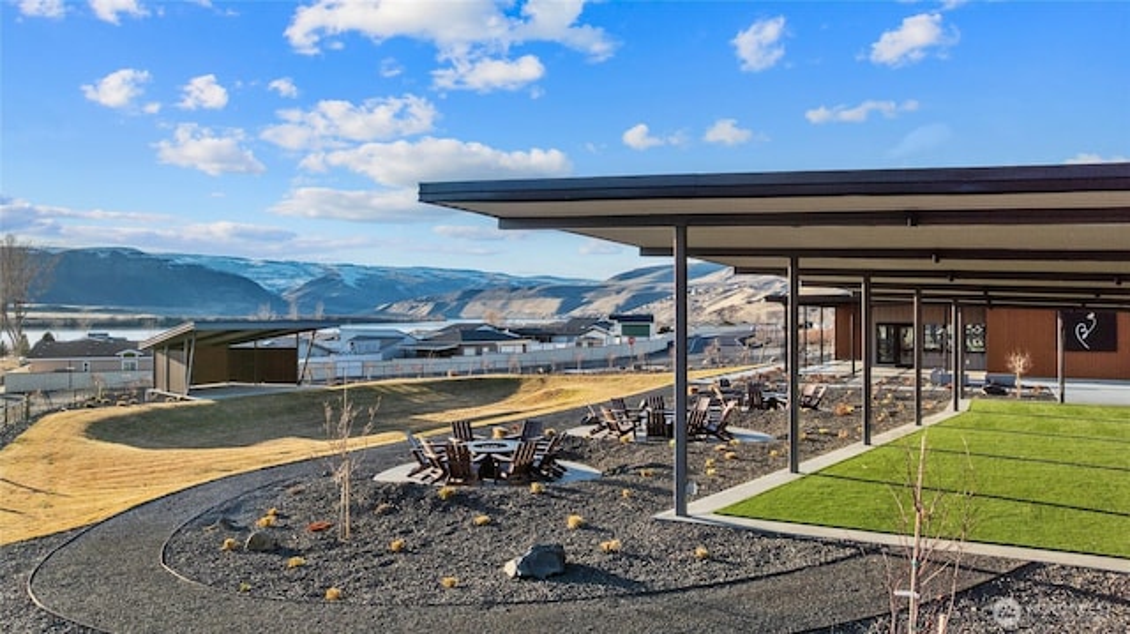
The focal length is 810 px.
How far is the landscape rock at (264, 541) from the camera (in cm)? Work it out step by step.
Opposite edges: (244, 541), (279, 540)
Real size ~ 34.0 cm
Size in the image = sqrt((279 - 244)**2 + (541 - 540)**2) = 35 px
Depth = focal length * real size / size in the image = 810 * 34.0 / 35 = 786.9 cm
